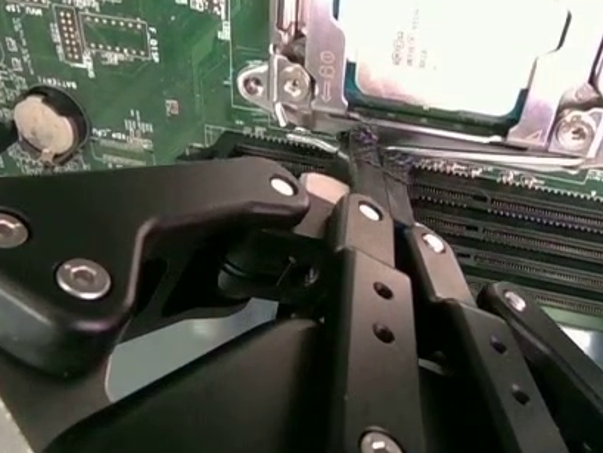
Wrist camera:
What depth would a depth sensor at the camera report for the spot at <547, 126>, in mm? Leave out the unit. Answer: 135
Could you estimate how far the coin battery at <46, 124> is from the camera, in mm? Leave out the unit. Answer: 178
Which of the two, the spot at <550, 37> or the spot at <140, 317>, is further from the camera? Answer: spot at <550, 37>
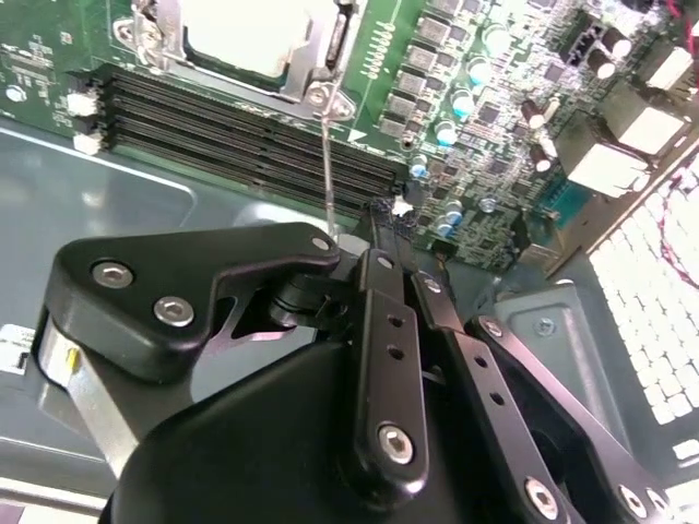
What depth would a depth sensor at the camera report for the thin metal locking lever at <327, 163>, in mm? Leave out the unit. Answer: 202
Could you estimate how far the spot at <170, 504> is from the camera, in mm? Leave out the unit. Answer: 49
Which of the two, the spot at <60, 121> or the silvery cpu cover at <340, 49>, is further from the camera? Answer: spot at <60, 121>
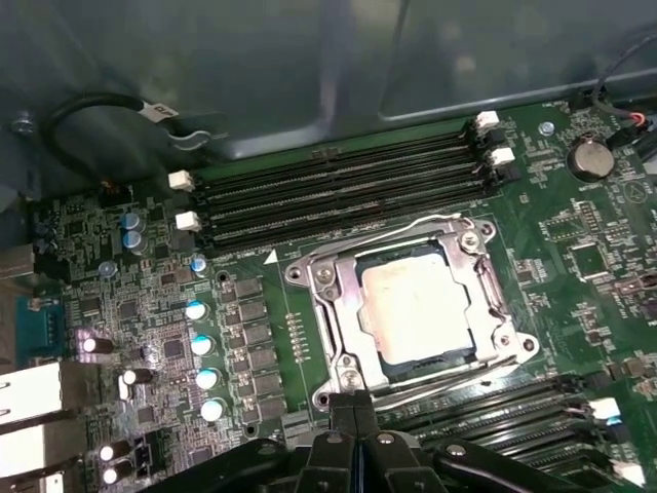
What depth would a depth sensor at the camera report for the silvery cpu cover at <344, 300>, in mm? Leave out the unit. Answer: 178
Could you estimate how far the spot at <572, 32> is from the camera, in mm? Leave out the unit. Answer: 173
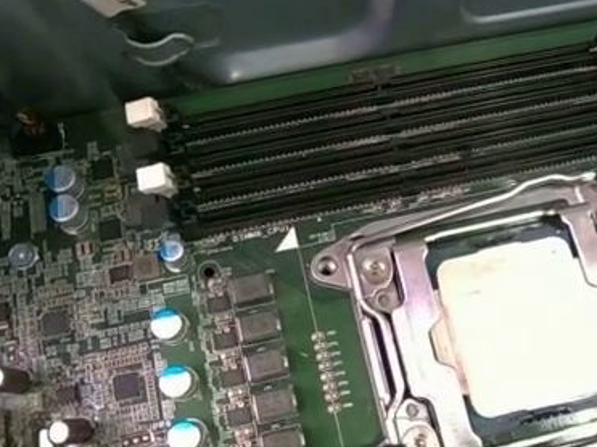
What depth would a depth sensor at the camera report for the spot at <168, 42>, in mm? Leave out the unit. Answer: 175
Could you estimate how far the motherboard at <69, 323> is from the camera, in mm? Leave out the unit. Answer: 176
